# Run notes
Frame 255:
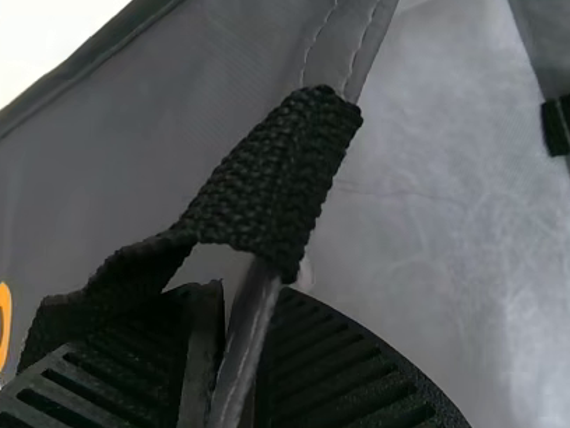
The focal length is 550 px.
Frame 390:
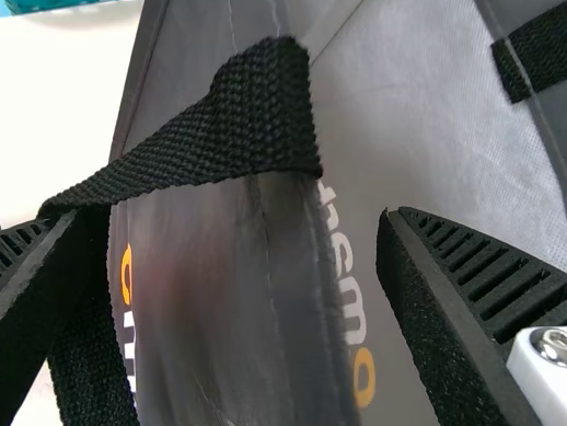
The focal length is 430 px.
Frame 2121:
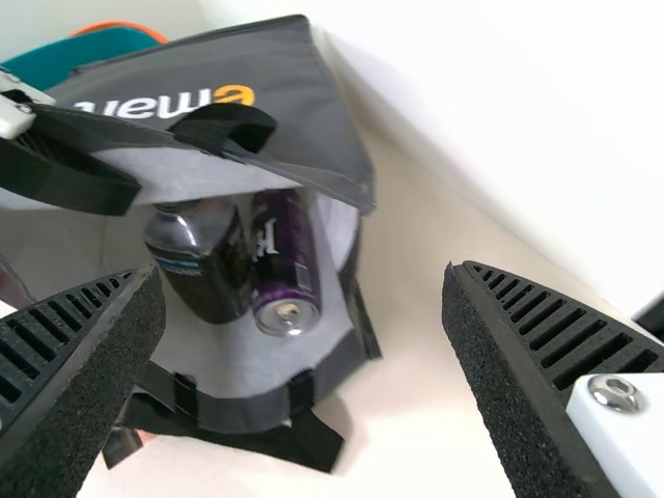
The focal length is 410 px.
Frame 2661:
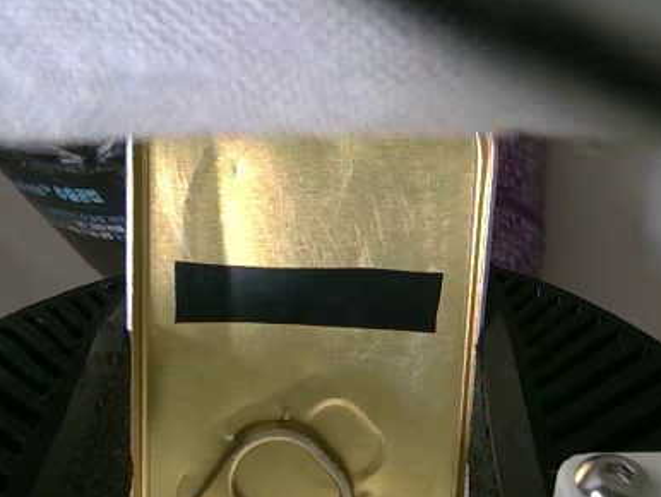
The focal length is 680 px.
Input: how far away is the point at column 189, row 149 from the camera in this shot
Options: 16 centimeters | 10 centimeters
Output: 10 centimeters
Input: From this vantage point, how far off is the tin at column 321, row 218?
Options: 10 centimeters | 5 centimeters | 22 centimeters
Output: 10 centimeters
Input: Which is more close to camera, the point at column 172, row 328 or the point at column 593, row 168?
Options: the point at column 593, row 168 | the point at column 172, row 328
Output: the point at column 172, row 328
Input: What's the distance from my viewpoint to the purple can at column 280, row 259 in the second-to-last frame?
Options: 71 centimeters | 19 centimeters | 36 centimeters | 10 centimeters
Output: 36 centimeters
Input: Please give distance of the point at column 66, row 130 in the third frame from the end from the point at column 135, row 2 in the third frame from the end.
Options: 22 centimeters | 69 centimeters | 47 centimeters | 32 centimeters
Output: 22 centimeters
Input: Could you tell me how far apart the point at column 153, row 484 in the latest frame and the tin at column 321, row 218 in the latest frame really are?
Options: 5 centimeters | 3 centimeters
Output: 5 centimeters
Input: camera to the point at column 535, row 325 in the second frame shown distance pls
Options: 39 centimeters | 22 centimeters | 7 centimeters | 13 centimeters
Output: 7 centimeters
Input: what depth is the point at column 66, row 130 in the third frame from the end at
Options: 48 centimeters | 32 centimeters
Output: 48 centimeters
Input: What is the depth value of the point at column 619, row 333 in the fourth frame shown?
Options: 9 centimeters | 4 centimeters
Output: 9 centimeters
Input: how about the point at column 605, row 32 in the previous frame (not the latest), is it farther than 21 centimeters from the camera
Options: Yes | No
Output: Yes
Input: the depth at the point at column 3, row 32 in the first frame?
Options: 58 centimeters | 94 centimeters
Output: 58 centimeters
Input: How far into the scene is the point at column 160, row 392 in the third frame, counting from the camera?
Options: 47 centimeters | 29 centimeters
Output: 29 centimeters
